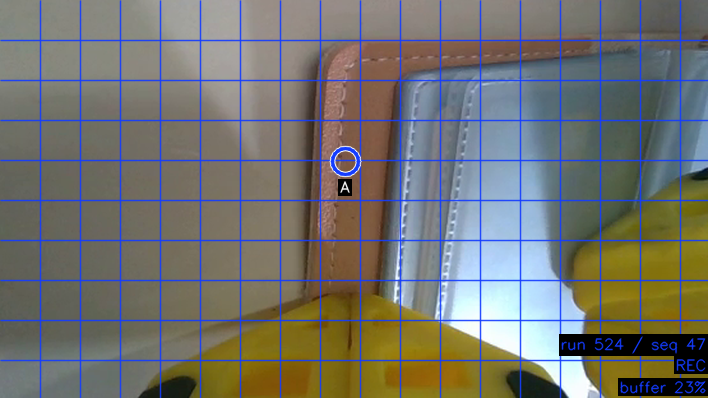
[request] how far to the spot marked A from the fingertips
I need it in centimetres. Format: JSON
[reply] {"result_cm": 3.2}
